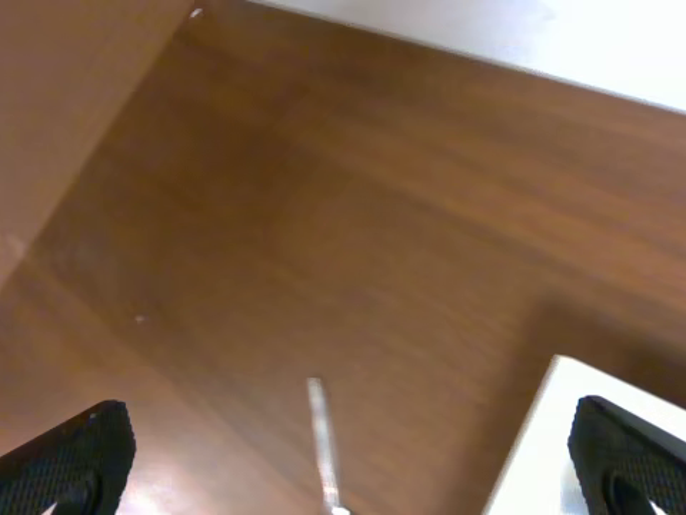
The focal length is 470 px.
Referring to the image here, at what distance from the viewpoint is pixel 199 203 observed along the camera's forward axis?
520 mm

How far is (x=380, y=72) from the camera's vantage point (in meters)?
0.48

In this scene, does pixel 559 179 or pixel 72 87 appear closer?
pixel 559 179

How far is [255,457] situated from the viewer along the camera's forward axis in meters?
0.40

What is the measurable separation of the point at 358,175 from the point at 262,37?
246 millimetres

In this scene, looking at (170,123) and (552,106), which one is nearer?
(552,106)

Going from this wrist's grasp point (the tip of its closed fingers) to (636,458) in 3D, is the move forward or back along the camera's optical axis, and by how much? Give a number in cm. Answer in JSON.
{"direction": "back", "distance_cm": 2.2}

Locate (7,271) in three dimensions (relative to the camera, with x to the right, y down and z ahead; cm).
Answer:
(-43.0, 1.7, 60.3)

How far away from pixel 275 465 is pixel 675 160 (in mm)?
404

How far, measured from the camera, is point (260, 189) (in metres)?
0.49

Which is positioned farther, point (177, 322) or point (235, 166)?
point (235, 166)

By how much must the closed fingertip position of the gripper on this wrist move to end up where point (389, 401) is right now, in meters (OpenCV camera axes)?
(0.036, 0.082, 0.279)

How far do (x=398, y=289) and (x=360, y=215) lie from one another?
8.3cm

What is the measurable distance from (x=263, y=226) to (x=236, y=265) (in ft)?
0.16

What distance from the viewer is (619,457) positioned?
0.08 m

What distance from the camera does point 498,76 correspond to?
0.43 metres

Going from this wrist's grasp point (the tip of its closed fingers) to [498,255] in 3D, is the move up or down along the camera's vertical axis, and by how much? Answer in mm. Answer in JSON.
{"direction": "up", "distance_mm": 36}

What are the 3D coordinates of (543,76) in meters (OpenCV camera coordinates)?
(0.181, -0.163, 0.410)

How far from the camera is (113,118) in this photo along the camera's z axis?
0.63 metres

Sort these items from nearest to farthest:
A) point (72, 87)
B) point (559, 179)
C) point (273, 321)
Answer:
1. point (559, 179)
2. point (273, 321)
3. point (72, 87)

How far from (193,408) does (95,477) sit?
0.38 metres

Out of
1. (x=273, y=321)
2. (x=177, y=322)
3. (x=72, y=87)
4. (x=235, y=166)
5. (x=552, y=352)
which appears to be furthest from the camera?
(x=72, y=87)

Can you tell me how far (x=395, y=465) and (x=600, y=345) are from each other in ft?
0.58

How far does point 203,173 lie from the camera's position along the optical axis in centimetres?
53.1

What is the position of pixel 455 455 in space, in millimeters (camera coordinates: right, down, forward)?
(84, 148, 343)

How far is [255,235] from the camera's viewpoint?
0.48 meters

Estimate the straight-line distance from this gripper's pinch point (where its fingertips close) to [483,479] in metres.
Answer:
0.29
